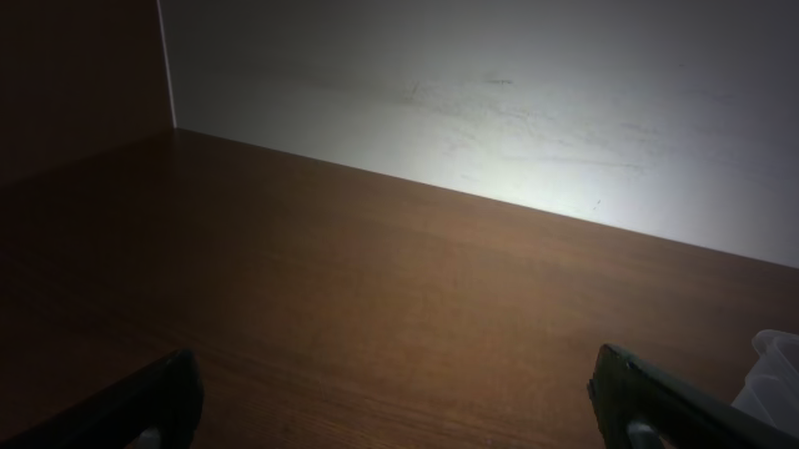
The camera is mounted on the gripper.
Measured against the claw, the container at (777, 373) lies right.
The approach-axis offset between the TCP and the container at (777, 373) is 102 mm.
